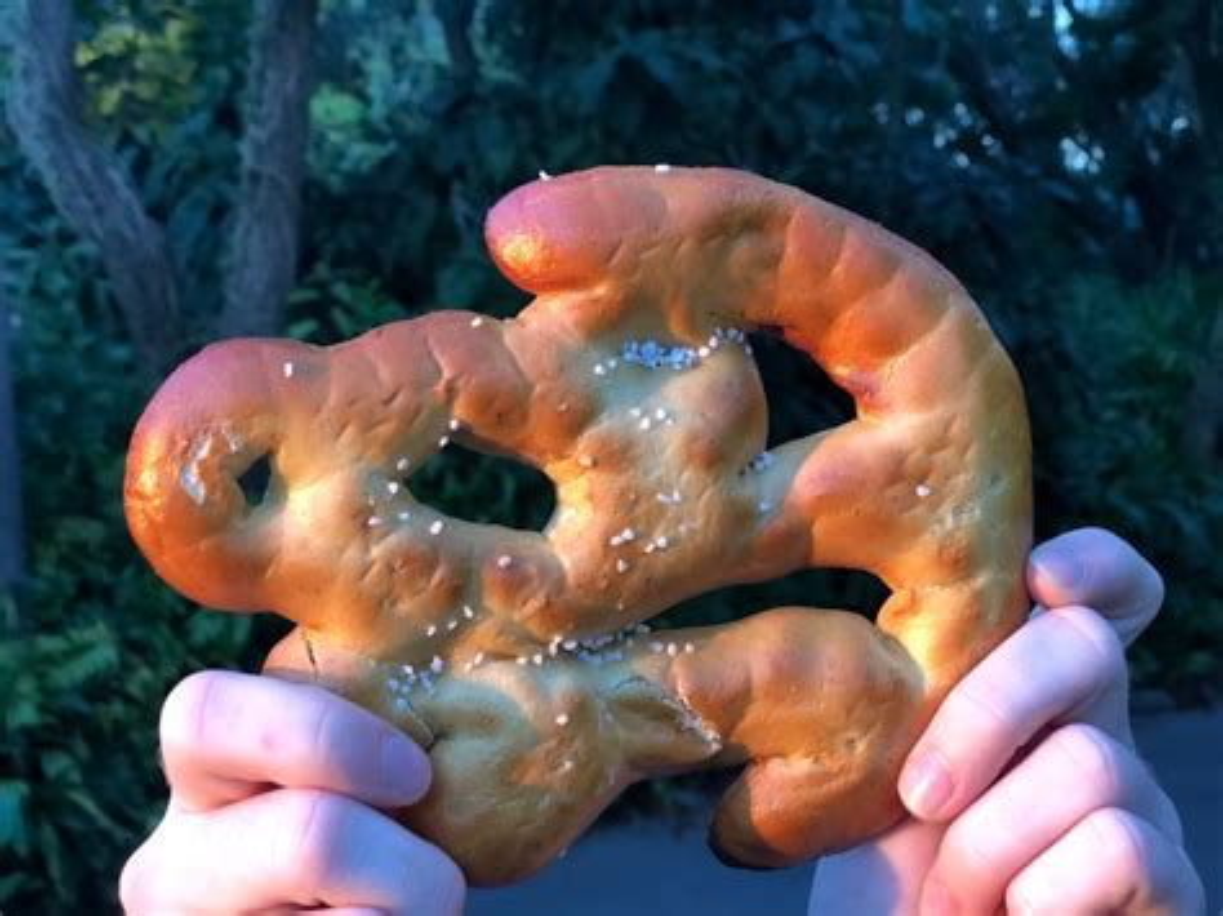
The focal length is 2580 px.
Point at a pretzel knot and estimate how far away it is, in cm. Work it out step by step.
Location: (623, 517)
Opposite edges: (135, 532), (1025, 494)
Size in the image = sqrt((1025 - 135)**2 + (532 - 494)**2) = 891 px
Actual size ~ 17.5 cm
Distance = focal length * actual size / size in the image = 2580 * 17.5 / 891 = 50.7 cm
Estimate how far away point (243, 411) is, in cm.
48.7
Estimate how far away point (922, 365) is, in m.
0.52
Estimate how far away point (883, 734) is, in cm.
51.8
